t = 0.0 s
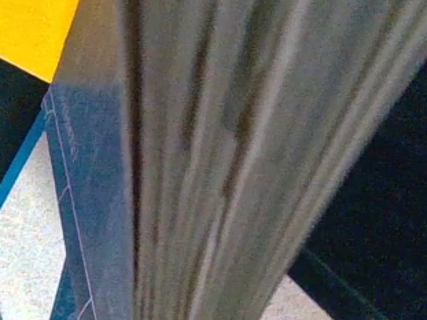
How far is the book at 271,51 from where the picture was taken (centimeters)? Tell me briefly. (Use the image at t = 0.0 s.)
About 4.9 cm from the camera.
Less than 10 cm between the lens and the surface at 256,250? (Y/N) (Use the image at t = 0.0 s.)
Y
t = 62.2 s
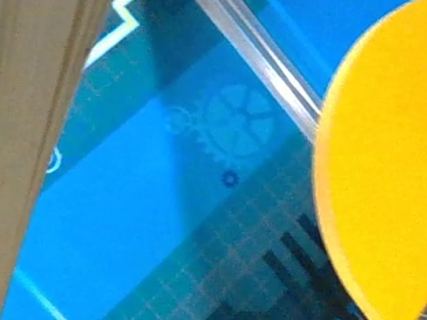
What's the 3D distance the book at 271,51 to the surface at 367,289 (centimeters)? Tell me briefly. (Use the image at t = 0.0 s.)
Roughly 8.9 cm.
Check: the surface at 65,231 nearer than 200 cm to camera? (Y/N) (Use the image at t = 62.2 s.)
Y
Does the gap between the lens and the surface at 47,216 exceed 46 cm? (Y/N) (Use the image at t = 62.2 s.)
Y
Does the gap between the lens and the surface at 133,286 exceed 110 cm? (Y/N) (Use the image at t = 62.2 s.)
N
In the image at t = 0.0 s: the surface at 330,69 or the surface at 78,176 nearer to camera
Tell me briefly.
Looks like the surface at 330,69.
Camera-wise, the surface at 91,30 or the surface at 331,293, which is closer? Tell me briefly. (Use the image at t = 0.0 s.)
The surface at 331,293.
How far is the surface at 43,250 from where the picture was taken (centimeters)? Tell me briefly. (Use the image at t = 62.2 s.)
Approximately 72.7 cm.
